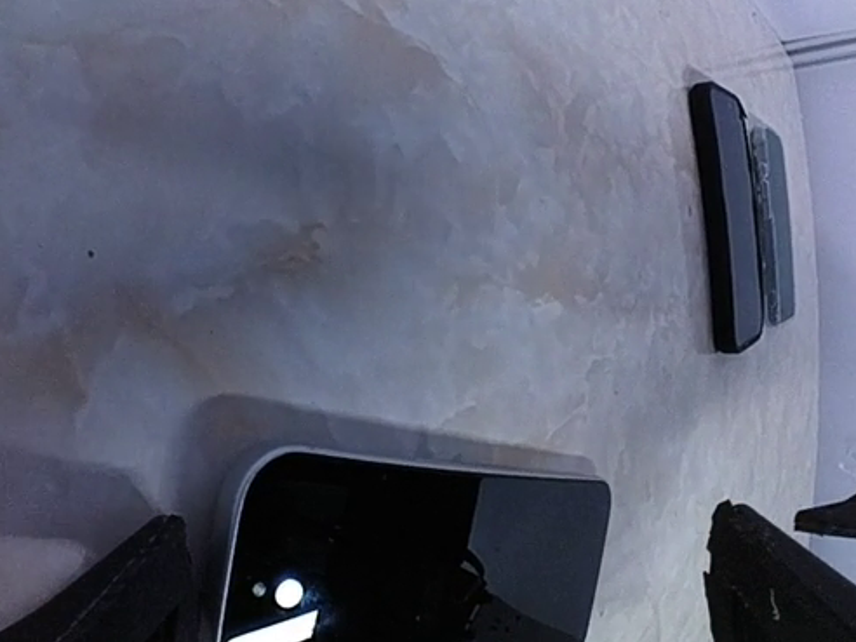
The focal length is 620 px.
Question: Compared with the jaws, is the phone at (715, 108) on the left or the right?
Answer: Right

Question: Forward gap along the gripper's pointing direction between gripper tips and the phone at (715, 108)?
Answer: Approx. 24.6 cm

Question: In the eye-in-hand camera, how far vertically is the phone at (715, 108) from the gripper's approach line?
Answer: Up by 2.0 cm

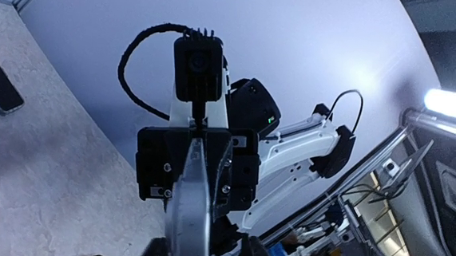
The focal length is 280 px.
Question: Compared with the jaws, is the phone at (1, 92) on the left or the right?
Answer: Left

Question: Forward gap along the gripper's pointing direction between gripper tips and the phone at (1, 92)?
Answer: Approx. 29.2 cm

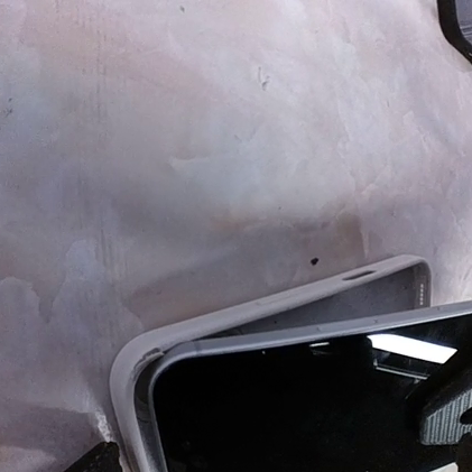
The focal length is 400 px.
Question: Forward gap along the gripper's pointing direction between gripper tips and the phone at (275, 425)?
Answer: Approx. 1.2 cm

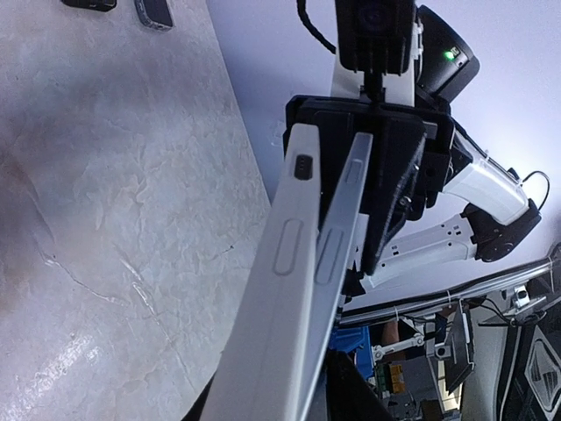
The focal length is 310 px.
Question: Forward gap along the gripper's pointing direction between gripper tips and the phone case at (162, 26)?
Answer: Approx. 33.2 cm

